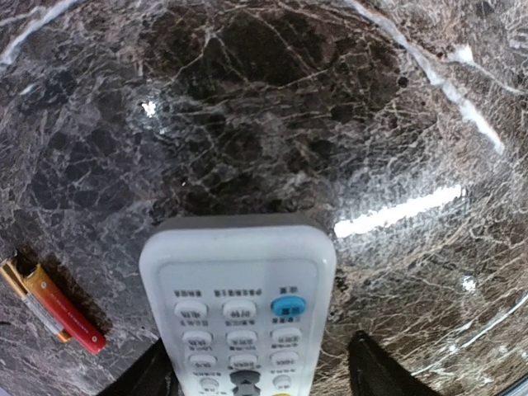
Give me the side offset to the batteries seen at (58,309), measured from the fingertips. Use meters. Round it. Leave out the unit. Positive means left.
0.08

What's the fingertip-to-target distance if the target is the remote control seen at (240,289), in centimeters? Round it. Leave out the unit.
4

